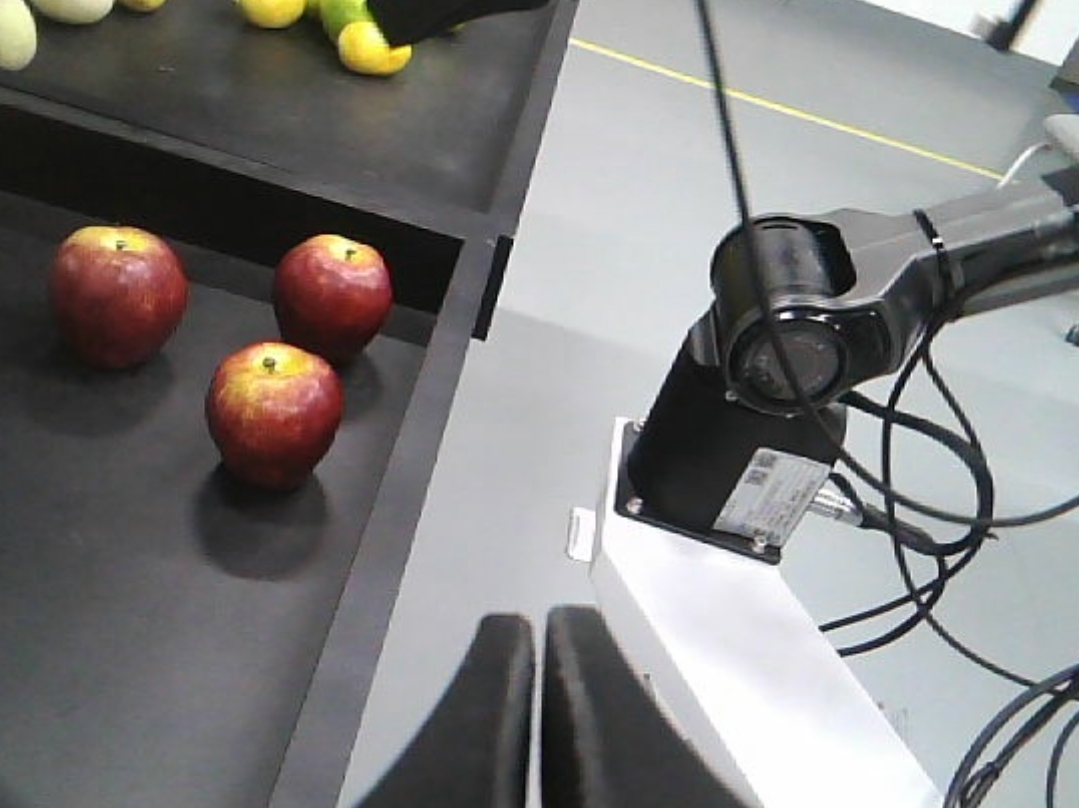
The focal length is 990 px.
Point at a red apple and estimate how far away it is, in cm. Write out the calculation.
Position in the image: (119, 289)
Edge pixels: (118, 227), (118, 367)
Span in pixels = 367 - 227 = 140 px
True span ~ 8.4 cm
Depth = focal length * true span / span in pixels = 990 * 8.4 / 140 = 59.4 cm
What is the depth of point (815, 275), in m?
0.447
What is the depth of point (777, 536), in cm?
52.1
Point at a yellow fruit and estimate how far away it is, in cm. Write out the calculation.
Position in the image: (366, 51)
Edge pixels: (341, 32), (397, 70)
Span in pixels = sqrt((397 - 341)**2 + (70 - 32)**2) = 68 px
True span ~ 6.8 cm
Depth = focal length * true span / span in pixels = 990 * 6.8 / 68 = 99.0 cm
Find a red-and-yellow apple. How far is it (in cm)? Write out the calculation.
Position in the image: (333, 295)
Edge pixels: (278, 268), (384, 321)
Span in pixels = sqrt((384 - 278)**2 + (321 - 268)**2) = 119 px
True span ~ 7.5 cm
Depth = focal length * true span / span in pixels = 990 * 7.5 / 119 = 62.4 cm
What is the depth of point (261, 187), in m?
0.710
